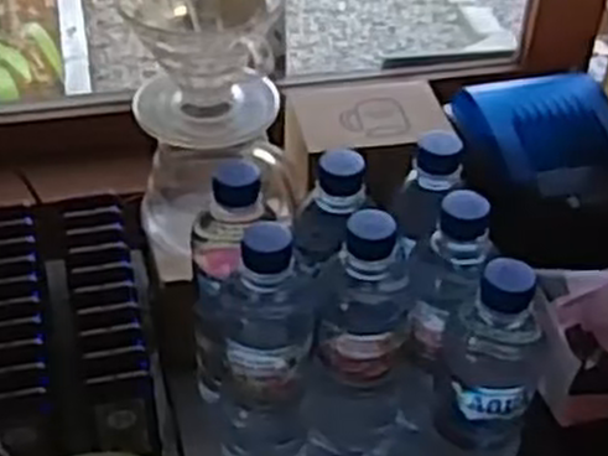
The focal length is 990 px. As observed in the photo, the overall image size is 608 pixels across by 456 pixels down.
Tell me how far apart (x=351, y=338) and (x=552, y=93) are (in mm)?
273

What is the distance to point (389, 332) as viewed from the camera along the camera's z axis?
0.639 meters

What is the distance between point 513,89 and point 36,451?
442mm

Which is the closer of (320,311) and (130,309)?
(320,311)

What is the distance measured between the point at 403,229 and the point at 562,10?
377 mm

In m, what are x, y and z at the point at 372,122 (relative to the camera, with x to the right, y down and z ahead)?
(0.051, -0.079, 0.744)

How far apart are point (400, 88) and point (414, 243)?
5.91 inches

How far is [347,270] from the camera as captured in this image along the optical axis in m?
0.620

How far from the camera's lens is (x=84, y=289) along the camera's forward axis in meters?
0.739

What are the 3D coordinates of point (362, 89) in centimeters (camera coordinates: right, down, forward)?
(4.5, -10.7, 77.6)

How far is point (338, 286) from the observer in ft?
2.098

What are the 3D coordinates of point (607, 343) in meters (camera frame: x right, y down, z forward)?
(0.193, 0.074, 0.631)

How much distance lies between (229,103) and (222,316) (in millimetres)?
173

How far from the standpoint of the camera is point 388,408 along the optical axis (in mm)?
725

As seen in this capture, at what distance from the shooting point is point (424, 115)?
0.756 metres

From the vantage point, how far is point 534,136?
755 millimetres

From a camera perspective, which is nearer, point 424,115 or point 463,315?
point 463,315

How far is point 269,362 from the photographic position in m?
0.630

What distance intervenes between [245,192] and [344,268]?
8.2 cm

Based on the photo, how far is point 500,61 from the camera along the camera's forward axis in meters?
1.015

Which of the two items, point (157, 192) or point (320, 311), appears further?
point (157, 192)
